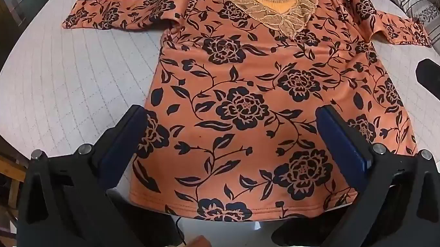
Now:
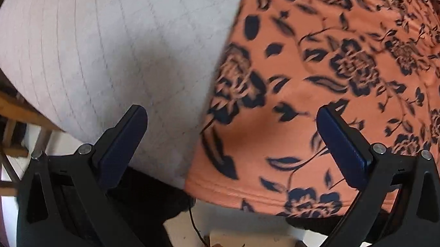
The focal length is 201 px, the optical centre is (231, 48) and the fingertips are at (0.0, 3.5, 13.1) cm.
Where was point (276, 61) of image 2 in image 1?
[174, 116]
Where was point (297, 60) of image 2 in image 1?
[191, 112]
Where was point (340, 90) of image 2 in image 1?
[225, 127]
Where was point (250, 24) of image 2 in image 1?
[155, 95]
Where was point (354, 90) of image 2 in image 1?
[239, 126]
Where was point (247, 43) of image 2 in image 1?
[154, 108]
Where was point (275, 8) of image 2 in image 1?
[175, 79]
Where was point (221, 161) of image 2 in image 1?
[146, 181]
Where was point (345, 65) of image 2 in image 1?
[231, 108]
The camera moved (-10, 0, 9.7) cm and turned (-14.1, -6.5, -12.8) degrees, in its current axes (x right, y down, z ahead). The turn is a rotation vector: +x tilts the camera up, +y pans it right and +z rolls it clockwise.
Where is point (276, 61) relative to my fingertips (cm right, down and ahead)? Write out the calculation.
In image 1: (174, 116)
Lens distortion: too large to triangulate
Estimated depth ≈ 17.9 cm
Right of the camera = (x - centre x) * depth / focal length = (276 - 231) * 17.9 / 201 = 4.0 cm
Down from the camera = (y - centre y) * depth / focal length = (61 - 48) * 17.9 / 201 = 1.2 cm
Offset = (right, down, depth) - fingertips = (4.0, 1.2, 17.9) - (0.0, 3.5, 13.1) = (4.0, -2.3, 4.8) cm
Would closing now pinch that exact spot? no
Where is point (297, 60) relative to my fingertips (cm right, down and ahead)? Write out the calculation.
In image 1: (191, 112)
Lens distortion: too large to triangulate
Estimated depth ≈ 18.3 cm
Right of the camera ≈ 6.3 cm
Down from the camera ≈ 1.1 cm
Offset = (right, down, depth) - fingertips = (6.3, 1.1, 18.3) - (0.0, 3.5, 13.1) = (6.3, -2.4, 5.2) cm
Would closing now pinch that exact spot? no
